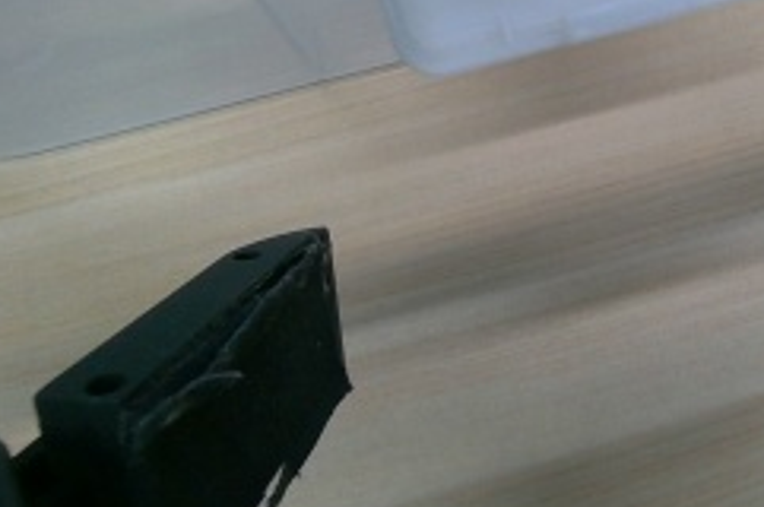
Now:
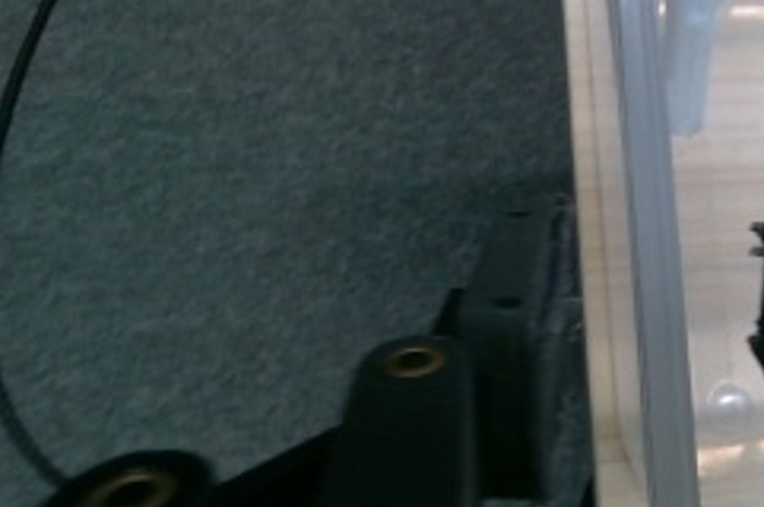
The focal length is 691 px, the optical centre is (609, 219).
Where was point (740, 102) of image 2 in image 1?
out of view
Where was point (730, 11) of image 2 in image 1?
out of view
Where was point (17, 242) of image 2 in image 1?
out of view
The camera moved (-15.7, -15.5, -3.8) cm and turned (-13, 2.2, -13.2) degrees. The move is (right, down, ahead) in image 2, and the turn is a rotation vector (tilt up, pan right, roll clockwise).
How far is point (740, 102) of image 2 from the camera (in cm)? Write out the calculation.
In image 1: out of view, so can't triangulate
Depth by eye ≈ 18.8 cm
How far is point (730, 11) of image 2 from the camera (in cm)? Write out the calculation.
In image 1: out of view, so can't triangulate
Depth by eye ≈ 19.1 cm
